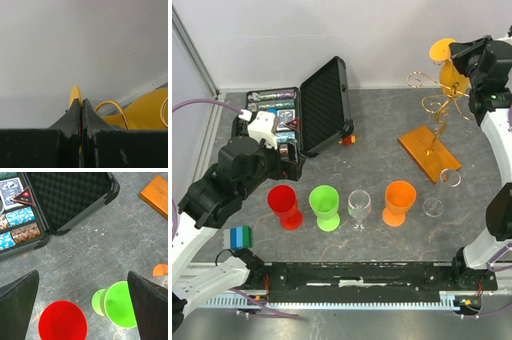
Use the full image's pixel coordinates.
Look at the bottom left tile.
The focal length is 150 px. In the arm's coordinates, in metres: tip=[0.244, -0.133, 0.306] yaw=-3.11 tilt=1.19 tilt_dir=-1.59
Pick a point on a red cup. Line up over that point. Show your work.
Red cup: pixel (62, 320)
Where the gripper would land: (72, 294)
Gap right in the picture: about -0.023 m
Gap up in the picture: about -0.056 m
Picture right, in the arm's axes = (cos(yaw), sin(yaw)) = (cos(-3.11), sin(-3.11)) = (-1.000, -0.032)
Picture up, in the arm's axes = (-sin(yaw), cos(yaw)) = (0.032, -1.000)
Move = gap right * picture right + gap up * picture up = -0.023 * (-1.000, -0.032) + (-0.056) * (0.032, -1.000) = (0.021, 0.057) m
New position = tip + move = (0.244, -0.133) + (0.021, 0.057) = (0.265, -0.076) m
Distance to move = sqrt(0.021^2 + 0.057^2) = 0.061 m
Lined up to begin with (within 0.02 m)? 0.061 >= 0.02, so no
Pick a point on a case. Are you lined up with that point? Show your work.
Case: pixel (71, 193)
Where the gripper would land: (72, 294)
Gap right in the picture: about -0.012 m
Gap up in the picture: about 0.252 m
Picture right, in the arm's axes = (cos(yaw), sin(yaw)) = (cos(-3.11), sin(-3.11)) = (-1.000, -0.032)
Picture up, in the arm's axes = (-sin(yaw), cos(yaw)) = (0.032, -1.000)
Move = gap right * picture right + gap up * picture up = -0.012 * (-1.000, -0.032) + 0.252 * (0.032, -1.000) = (0.020, -0.252) m
New position = tip + move = (0.244, -0.133) + (0.020, -0.252) = (0.264, -0.385) m
Distance to move = sqrt(0.020^2 + (-0.252)^2) = 0.253 m
Lined up (within 0.02 m)? 0.253 >= 0.02, so no
